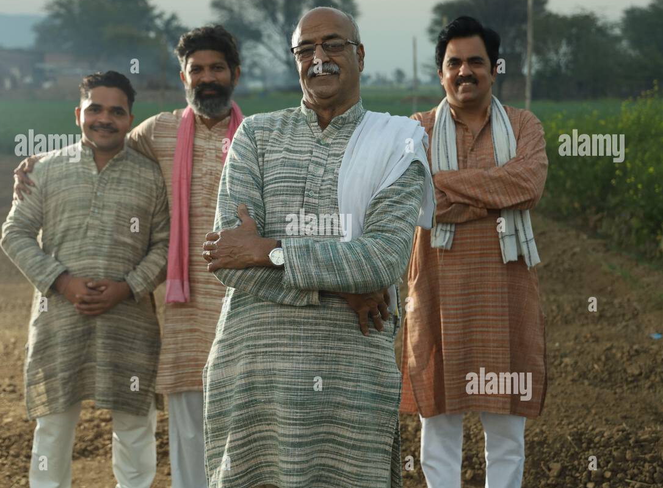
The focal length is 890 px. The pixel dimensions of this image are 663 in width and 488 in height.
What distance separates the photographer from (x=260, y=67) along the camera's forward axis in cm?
3889

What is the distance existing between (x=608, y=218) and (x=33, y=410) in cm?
768

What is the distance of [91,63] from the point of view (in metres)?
40.8

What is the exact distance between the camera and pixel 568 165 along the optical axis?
10.9 meters

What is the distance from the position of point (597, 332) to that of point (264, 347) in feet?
16.2

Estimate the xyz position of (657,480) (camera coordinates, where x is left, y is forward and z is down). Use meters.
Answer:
(-1.63, 4.48, 1.18)

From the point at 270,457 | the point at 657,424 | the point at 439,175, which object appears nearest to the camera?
the point at 270,457

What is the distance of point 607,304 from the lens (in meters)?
7.77

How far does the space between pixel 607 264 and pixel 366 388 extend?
6690mm

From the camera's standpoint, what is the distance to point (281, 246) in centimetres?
257

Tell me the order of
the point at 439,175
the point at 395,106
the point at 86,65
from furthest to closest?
the point at 86,65
the point at 395,106
the point at 439,175

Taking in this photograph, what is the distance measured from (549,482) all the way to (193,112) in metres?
2.55

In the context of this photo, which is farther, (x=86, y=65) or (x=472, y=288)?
(x=86, y=65)

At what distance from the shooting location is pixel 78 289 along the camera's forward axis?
3636 mm

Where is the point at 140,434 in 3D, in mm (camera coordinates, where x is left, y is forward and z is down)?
(828, 3858, 827)

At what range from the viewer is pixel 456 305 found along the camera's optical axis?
360 cm

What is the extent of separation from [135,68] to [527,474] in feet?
9.46

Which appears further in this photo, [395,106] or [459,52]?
[395,106]

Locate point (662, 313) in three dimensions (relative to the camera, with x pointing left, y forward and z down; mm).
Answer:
(-2648, 7193, 558)

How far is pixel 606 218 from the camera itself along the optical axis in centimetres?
997

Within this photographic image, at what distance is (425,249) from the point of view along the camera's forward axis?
368 cm

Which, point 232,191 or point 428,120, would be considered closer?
point 232,191

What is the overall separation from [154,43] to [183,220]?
3665 cm
